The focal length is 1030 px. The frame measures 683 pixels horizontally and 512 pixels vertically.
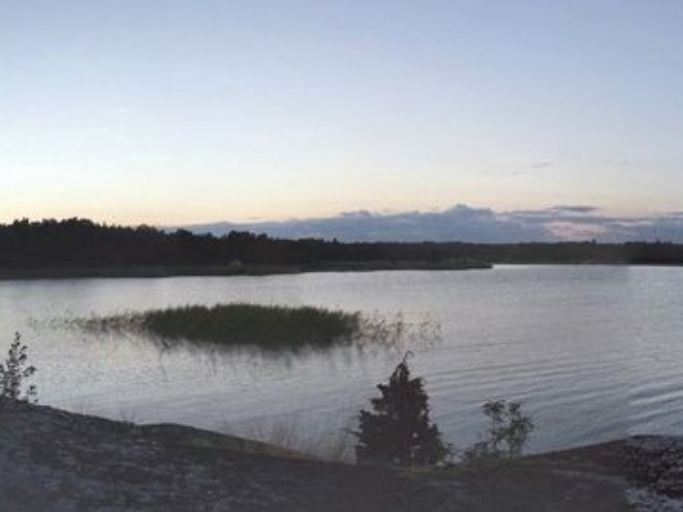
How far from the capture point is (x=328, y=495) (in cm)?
458

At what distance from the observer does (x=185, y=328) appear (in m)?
21.3

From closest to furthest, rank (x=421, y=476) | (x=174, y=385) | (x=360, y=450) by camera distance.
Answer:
(x=421, y=476), (x=360, y=450), (x=174, y=385)

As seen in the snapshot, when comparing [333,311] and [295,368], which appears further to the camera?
[333,311]

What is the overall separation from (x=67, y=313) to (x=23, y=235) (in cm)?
507

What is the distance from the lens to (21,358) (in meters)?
7.65

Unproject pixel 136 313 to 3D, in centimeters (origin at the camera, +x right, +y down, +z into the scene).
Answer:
(-434, 123, 2301)

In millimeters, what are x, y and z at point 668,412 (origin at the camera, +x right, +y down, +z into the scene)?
(3058, 1469, 9326)

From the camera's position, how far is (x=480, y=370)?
43.3 feet

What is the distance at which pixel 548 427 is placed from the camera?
884cm

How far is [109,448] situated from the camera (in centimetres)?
528

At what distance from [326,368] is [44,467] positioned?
10918 millimetres

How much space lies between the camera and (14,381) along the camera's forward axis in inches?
292

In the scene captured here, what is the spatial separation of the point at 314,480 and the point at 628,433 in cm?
394

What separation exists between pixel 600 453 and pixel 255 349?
13561 mm

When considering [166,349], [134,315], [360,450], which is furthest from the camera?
[134,315]

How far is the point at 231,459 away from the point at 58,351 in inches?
522

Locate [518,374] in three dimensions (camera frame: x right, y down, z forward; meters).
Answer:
(2.11, 1.41, 12.12)

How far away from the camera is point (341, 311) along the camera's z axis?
865 inches

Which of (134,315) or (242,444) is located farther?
(134,315)

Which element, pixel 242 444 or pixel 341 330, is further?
pixel 341 330

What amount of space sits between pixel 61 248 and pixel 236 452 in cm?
1463

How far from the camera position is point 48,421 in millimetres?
5785
